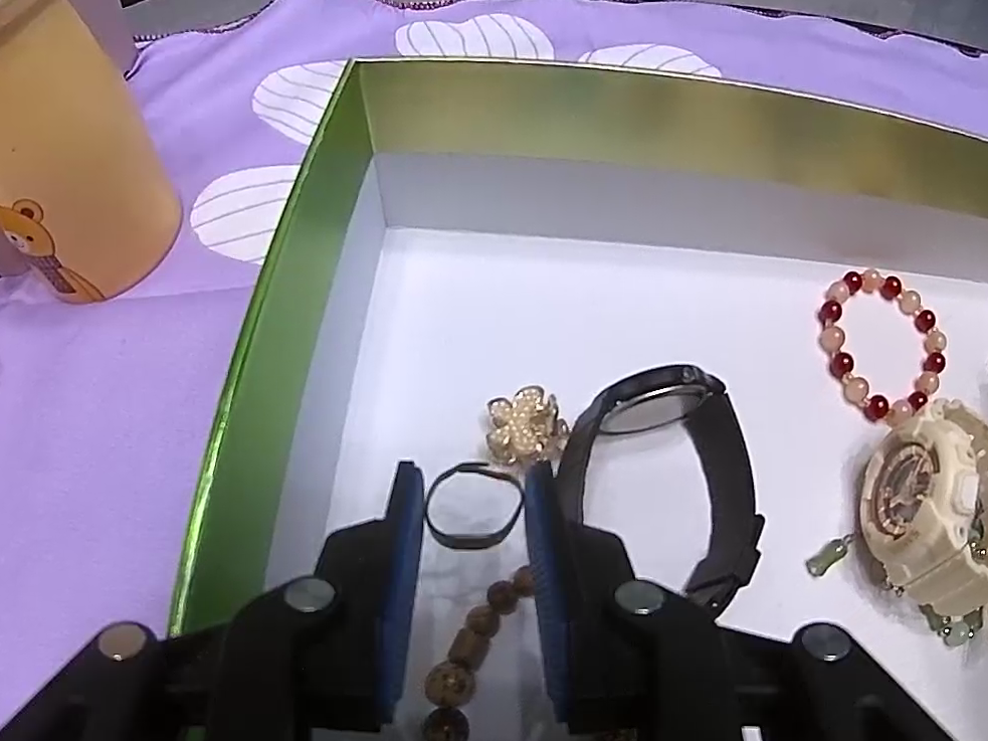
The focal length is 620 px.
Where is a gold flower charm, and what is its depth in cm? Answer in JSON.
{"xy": [529, 430], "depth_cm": 16.4}
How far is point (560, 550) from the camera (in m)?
0.092
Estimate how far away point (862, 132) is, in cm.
15.3
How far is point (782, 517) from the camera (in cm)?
15.7
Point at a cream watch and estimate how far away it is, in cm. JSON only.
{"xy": [948, 521], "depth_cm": 11.5}
